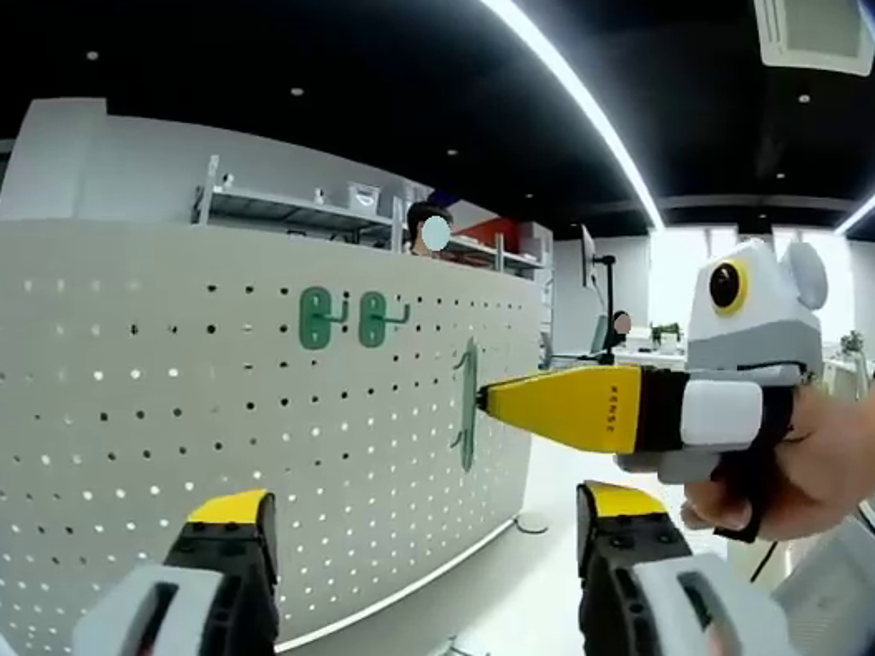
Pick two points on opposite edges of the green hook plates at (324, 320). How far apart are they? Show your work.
Actual size ≈ 4.4 cm
Endpoints: (324, 288), (324, 347)
Size in the image = 347 - 288 = 59 px
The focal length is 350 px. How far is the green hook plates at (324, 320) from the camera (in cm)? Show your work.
Depth = focal length * actual size / size in the image = 350 * 4.4 / 59 = 26.1 cm
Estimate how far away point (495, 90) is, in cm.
224.6
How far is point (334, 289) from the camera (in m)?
0.25
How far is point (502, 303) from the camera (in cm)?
41.5
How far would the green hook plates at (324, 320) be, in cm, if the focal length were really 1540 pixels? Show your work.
Depth = focal length * actual size / size in the image = 1540 * 4.4 / 59 = 114.8 cm
